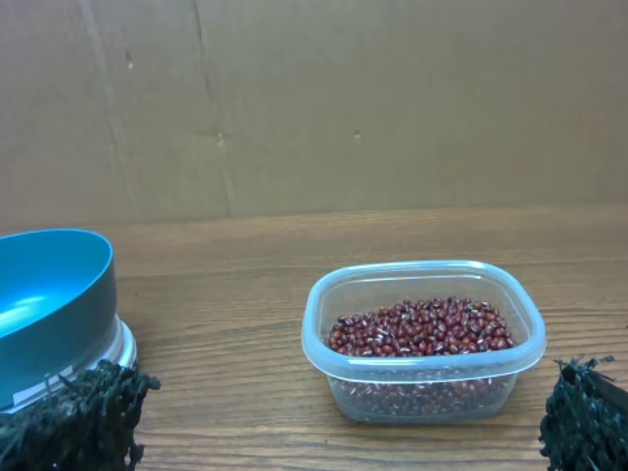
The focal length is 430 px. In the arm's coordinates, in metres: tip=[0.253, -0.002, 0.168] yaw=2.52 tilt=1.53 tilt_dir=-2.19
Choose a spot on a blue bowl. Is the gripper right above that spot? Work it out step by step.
Blue bowl: pixel (22, 283)
Where the gripper would land: below the image
Offset right in the image ≈ -0.292 m
Offset up in the image ≈ 0.236 m
Image right, in the arm's axes = (cos(yaw), sin(yaw)) = (cos(2.52), sin(2.52)) = (-0.813, 0.582)
Image up, in the arm's axes = (-sin(yaw), cos(yaw)) = (-0.582, -0.813)
Move = offset right × image right + offset up × image up = -0.292 × (-0.813, 0.582) + 0.236 × (-0.582, -0.813) = (0.100, -0.362) m
Goal = tip + move = (0.253, -0.002) + (0.100, -0.362) = (0.353, -0.364) m
Distance to move = √(0.100² + (-0.362)²) = 0.376 m
Lined up (within 0.02 m)? 0.376 ≥ 0.02, so no
